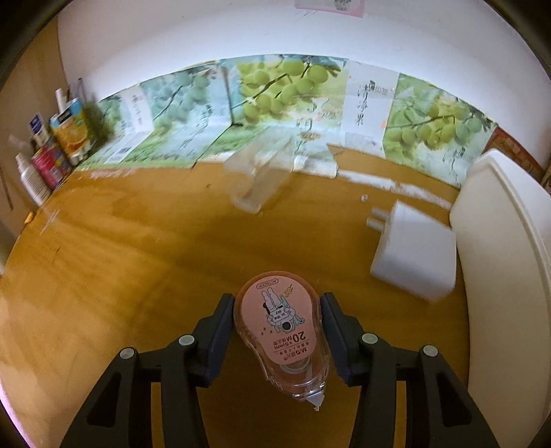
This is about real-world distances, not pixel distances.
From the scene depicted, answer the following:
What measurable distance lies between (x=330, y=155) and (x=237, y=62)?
168 mm

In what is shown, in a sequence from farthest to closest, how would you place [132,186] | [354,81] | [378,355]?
1. [132,186]
2. [354,81]
3. [378,355]

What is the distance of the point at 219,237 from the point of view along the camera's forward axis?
15.8 cm

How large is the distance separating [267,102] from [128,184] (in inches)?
7.95

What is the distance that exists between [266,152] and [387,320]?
0.476ft

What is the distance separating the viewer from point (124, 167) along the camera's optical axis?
23.0 centimetres

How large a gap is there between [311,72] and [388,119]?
4.28 inches

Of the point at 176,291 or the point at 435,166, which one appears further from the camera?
the point at 435,166

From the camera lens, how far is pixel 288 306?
0.334ft

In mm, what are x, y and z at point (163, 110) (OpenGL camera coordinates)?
(-186, 215, -257)

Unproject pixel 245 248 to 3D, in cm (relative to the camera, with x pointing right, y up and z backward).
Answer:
(-2.4, -0.3, -15.2)

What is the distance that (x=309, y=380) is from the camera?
8.8 cm

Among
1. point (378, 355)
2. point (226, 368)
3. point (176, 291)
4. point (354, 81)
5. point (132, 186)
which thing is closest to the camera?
point (378, 355)

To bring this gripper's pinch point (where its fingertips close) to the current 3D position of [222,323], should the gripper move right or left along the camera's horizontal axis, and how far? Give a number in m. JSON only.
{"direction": "left", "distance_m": 0.026}

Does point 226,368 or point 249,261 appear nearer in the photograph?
point 226,368

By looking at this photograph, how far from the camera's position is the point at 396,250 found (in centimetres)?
11.3

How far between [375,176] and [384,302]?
0.434ft

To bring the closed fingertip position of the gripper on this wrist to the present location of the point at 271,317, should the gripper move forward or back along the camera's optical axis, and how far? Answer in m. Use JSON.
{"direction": "back", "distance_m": 0.030}

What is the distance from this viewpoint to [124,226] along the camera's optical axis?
168 millimetres

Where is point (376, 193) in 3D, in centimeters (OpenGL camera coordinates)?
(9.2, 4.7, -18.3)

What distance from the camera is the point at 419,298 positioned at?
0.411ft

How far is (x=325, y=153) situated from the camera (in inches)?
8.44

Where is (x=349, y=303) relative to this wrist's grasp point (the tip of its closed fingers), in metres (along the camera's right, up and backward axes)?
(0.044, -0.002, 0.001)

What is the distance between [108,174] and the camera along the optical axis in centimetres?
22.7

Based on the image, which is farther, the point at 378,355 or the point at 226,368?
the point at 226,368

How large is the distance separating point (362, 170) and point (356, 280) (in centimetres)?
12.6

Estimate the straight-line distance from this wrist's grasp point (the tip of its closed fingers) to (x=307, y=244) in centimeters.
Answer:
4.7
